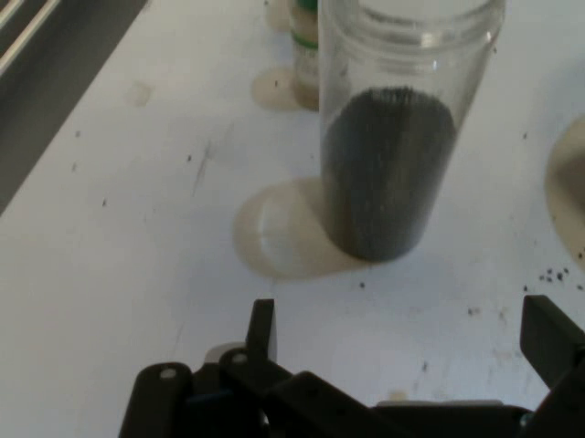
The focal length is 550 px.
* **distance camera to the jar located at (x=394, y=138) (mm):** 221
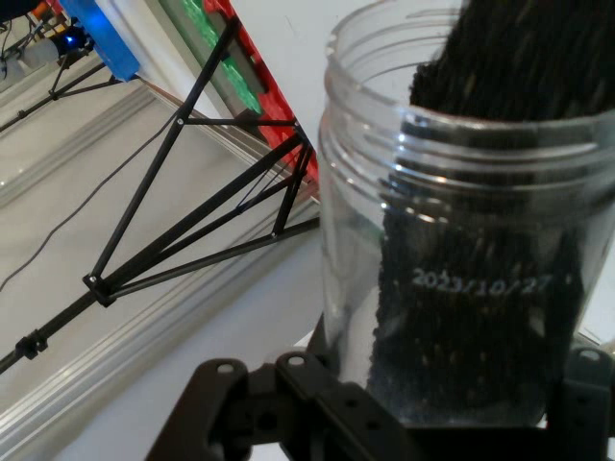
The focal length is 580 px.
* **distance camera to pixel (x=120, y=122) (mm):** 2382
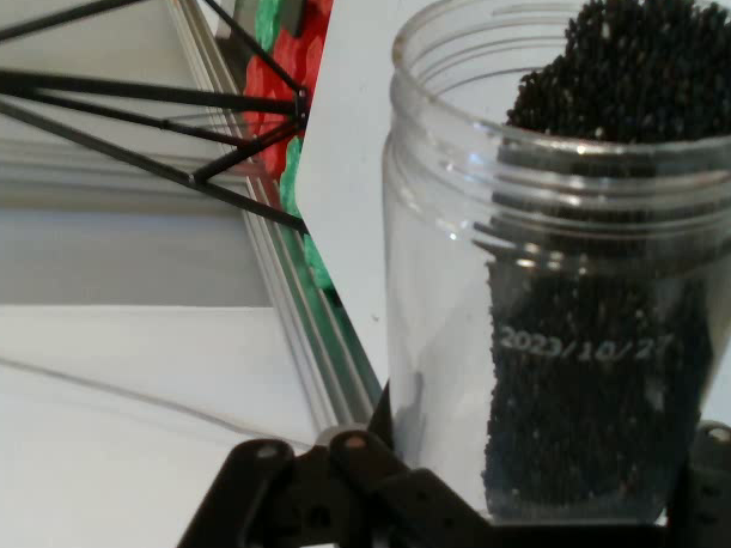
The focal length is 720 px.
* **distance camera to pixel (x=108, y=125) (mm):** 1211
